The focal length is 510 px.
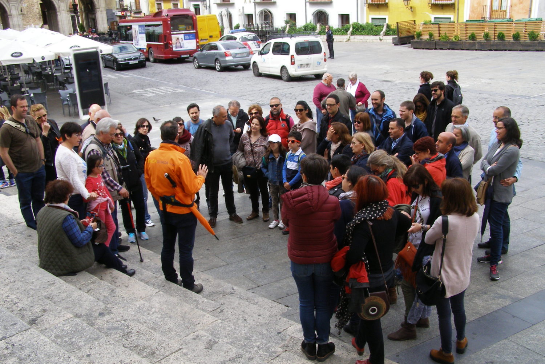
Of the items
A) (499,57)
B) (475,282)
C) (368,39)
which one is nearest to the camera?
(475,282)

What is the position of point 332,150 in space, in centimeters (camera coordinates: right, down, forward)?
(77, -39, 639)

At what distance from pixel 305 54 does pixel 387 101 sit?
5835 millimetres

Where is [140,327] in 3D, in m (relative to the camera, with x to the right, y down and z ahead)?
(-1.06, 1.16, 4.04)

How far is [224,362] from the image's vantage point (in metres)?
3.58

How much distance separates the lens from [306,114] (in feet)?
24.0

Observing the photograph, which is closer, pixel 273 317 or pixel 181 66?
pixel 273 317

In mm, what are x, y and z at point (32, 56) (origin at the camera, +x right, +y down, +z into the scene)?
(-7589, -3964, 15953)

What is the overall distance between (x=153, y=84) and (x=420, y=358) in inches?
778

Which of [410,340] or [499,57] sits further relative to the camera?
[499,57]

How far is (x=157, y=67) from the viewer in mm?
27672

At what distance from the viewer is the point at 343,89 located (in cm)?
997

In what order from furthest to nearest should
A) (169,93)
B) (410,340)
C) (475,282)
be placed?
(169,93) → (475,282) → (410,340)

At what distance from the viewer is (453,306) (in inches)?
163

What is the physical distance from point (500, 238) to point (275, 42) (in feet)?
55.9

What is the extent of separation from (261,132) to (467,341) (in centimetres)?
406

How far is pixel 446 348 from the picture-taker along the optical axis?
4102 mm

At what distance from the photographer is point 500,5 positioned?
30.4 meters

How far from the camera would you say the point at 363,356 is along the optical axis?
4039 millimetres

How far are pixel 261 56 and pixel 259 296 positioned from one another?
57.8 feet

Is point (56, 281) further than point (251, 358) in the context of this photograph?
Yes

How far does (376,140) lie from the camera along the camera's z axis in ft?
24.2

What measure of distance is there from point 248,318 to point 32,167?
12.3 feet
